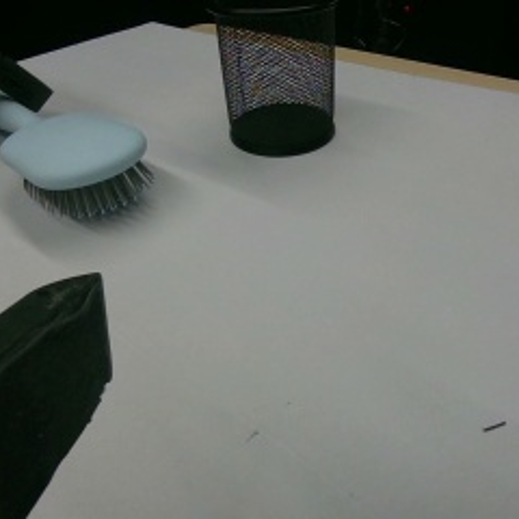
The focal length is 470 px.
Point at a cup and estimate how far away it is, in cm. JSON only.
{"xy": [275, 33], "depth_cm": 28.9}
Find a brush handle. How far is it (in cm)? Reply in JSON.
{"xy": [1, 113], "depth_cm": 36.7}
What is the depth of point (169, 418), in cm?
18.7
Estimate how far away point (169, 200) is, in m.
0.31
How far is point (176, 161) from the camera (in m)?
0.35
